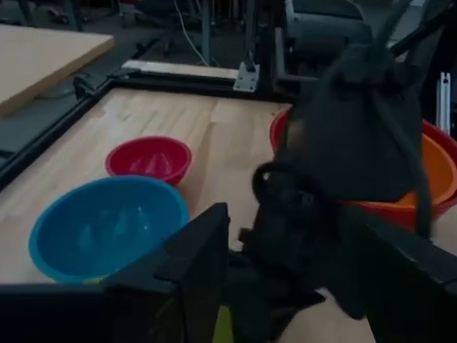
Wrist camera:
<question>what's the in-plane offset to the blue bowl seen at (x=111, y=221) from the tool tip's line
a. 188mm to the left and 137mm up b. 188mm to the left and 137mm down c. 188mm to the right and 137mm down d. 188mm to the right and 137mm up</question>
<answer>b</answer>
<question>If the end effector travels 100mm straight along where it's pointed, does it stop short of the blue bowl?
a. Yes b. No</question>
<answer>a</answer>
